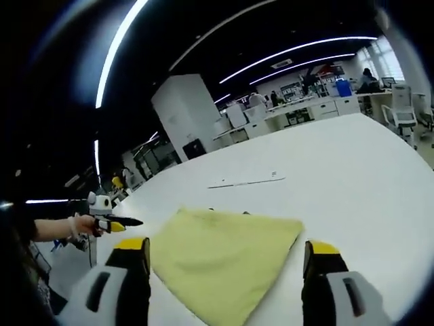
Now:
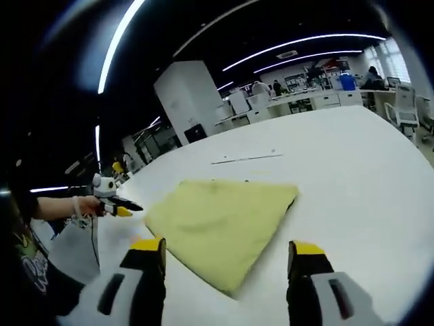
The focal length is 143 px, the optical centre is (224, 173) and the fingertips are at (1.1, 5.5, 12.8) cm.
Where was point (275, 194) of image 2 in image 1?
[277, 231]
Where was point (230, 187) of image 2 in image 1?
[229, 219]
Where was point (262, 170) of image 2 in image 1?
[263, 199]
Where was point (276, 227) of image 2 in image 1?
[277, 272]
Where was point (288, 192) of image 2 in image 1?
[291, 230]
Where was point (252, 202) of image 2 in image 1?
[252, 240]
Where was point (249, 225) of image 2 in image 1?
[249, 268]
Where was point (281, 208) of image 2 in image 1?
[283, 250]
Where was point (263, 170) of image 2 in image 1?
[263, 199]
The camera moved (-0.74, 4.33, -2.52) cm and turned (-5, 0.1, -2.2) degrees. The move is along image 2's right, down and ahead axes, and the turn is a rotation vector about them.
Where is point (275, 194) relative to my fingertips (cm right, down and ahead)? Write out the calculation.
Match in image 1: (277, 231)
Lens distortion: too large to triangulate
Depth ≈ 23.7 cm
Right of the camera ≈ 8.9 cm
Down from the camera ≈ 3.6 cm
Offset = (right, down, depth) - fingertips = (8.9, 3.6, 23.7) - (1.1, 5.5, 12.8) = (7.8, -1.9, 10.9) cm
Is that point where the fingertips would close? no
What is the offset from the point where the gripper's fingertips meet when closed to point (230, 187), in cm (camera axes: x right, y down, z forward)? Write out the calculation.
Match in image 1: (229, 219)
Lens distortion: too large to triangulate
Depth ≈ 33.6 cm
Right of the camera = (x - centre x) × depth / focal length = (230 - 224) × 33.6 / 143 = 1.4 cm
Down from the camera = (y - centre y) × depth / focal length = (187 - 173) × 33.6 / 143 = 3.3 cm
Offset = (right, down, depth) - fingertips = (1.4, 3.3, 33.6) - (1.1, 5.5, 12.8) = (0.3, -2.2, 20.8) cm
Is that point where the fingertips would close? no
